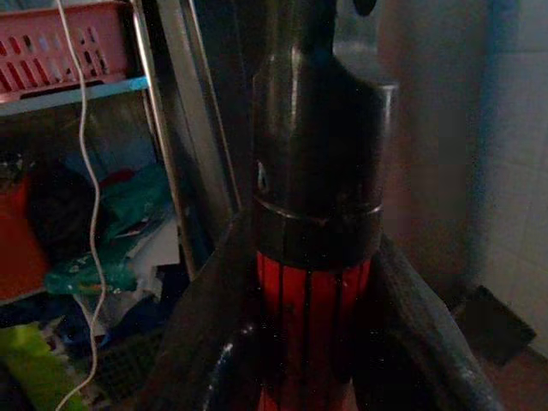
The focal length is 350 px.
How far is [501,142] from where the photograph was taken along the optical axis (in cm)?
80.7

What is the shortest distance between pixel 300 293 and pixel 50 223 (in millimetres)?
807

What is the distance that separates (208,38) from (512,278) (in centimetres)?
91.4

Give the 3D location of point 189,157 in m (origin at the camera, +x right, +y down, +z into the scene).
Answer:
(-0.208, -0.115, 0.840)

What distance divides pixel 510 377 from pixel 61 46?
124.8cm

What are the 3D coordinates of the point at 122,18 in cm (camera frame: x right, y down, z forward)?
(-28.6, -34.9, 65.0)

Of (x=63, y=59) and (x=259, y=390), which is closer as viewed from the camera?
(x=259, y=390)

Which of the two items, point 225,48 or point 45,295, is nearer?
point 225,48

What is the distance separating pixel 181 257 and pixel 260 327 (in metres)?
0.827

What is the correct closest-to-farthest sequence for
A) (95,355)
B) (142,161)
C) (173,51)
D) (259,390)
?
(259,390) < (173,51) < (95,355) < (142,161)

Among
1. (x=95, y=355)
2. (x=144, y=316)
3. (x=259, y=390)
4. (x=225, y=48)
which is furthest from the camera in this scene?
(x=144, y=316)

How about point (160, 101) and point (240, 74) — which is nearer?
point (240, 74)

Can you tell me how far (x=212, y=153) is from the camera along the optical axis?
602 millimetres

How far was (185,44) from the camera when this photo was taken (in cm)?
53.7

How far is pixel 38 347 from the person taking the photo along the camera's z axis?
2.582 ft

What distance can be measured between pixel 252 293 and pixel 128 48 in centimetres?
75.8

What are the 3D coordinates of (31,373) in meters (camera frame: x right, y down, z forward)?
(-0.563, 0.387, 0.803)

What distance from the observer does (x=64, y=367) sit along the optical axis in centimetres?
82.1

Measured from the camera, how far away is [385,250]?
6.7cm

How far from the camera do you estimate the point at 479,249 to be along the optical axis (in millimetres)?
959

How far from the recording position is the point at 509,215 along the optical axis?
84.8 cm

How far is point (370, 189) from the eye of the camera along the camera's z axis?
56 millimetres

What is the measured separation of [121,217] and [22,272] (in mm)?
215
